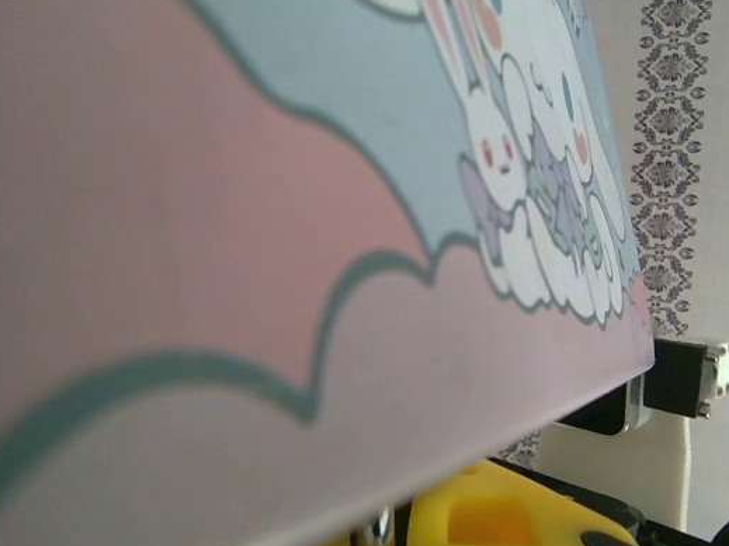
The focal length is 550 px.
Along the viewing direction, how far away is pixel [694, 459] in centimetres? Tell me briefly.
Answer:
Maybe 61.2 cm.
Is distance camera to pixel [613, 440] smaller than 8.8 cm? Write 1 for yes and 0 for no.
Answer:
0
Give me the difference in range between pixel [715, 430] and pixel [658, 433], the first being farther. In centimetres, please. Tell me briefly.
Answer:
Roughly 42.2 cm.
